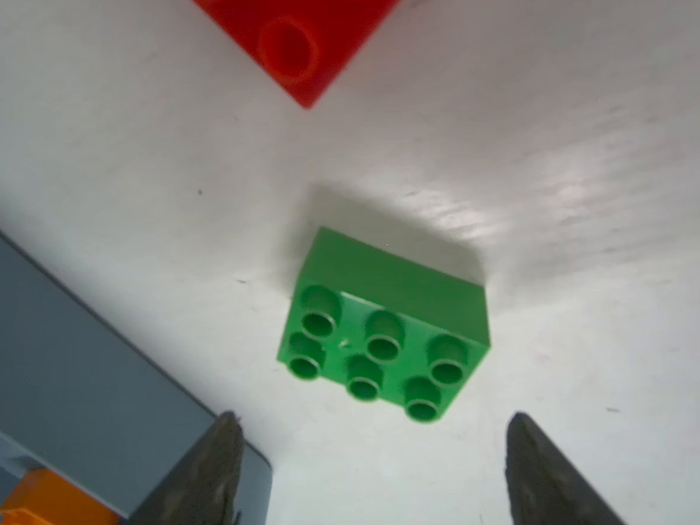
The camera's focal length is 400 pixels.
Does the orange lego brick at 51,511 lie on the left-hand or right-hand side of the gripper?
Left
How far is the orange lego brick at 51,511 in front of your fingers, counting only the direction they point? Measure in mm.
Around 53 millimetres
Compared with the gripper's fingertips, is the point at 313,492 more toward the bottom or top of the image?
Bottom
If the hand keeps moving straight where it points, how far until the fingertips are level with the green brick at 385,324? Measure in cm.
Around 0.9 centimetres
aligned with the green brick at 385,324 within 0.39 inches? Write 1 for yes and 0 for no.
0
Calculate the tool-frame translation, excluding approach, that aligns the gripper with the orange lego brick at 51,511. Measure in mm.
163 millimetres to the left, 133 millimetres down
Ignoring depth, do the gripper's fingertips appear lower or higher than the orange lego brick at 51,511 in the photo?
Higher
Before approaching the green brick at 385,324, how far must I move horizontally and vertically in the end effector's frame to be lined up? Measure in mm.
4 millimetres to the right, 24 millimetres up
